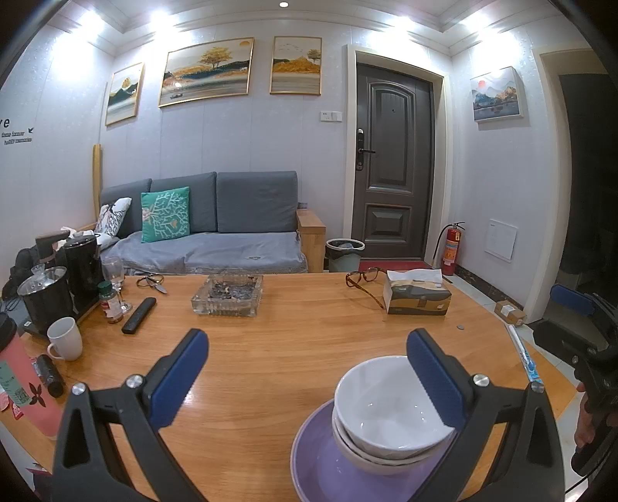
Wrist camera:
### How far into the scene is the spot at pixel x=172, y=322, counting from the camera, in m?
0.45 m

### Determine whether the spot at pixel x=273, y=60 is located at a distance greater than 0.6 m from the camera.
yes

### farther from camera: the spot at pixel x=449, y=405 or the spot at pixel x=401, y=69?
the spot at pixel x=401, y=69

